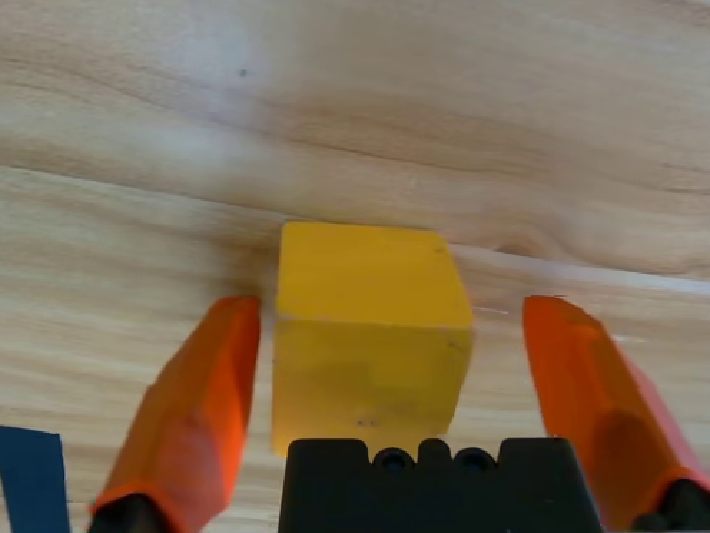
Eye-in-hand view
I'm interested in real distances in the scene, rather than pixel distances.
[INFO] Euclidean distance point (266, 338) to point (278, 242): 3 cm
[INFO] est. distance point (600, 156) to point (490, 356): 6 cm
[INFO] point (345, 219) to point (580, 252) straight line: 6 cm
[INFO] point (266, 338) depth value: 15 cm
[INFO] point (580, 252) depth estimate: 14 cm
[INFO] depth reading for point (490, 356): 16 cm
